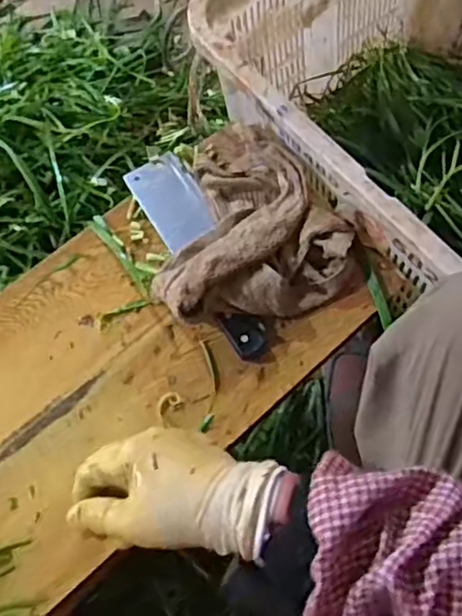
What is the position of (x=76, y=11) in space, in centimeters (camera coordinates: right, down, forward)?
(-31.3, -60.2, 120.0)

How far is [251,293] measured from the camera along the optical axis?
0.668 meters

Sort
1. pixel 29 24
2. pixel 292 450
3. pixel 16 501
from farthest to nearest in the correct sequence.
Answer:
pixel 29 24, pixel 292 450, pixel 16 501

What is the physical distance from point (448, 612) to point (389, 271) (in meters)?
0.415

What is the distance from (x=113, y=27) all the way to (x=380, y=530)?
109.9 centimetres

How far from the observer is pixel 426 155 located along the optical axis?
2.845ft

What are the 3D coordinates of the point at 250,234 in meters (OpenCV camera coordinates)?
(0.023, -0.085, 0.691)

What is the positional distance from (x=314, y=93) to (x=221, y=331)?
1.806 feet

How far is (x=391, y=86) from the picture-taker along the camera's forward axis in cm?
99.0

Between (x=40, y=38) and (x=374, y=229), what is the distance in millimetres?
764

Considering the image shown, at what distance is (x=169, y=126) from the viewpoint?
1.063 metres

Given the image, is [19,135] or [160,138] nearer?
[19,135]

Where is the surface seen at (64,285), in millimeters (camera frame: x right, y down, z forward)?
(-192, -29, 724)

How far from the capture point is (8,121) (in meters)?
0.942

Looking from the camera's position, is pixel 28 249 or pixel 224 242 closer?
pixel 224 242

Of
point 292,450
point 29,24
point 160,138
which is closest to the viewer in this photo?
point 292,450

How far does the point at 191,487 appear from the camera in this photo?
1.361 ft

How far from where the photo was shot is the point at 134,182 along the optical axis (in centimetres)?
76.3

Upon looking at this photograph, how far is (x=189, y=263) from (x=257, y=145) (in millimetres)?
191

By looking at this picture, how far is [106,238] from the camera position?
728mm

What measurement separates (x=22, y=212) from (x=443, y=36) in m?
0.783

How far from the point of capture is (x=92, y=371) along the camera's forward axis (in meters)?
0.688

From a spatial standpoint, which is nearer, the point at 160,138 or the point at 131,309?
the point at 131,309
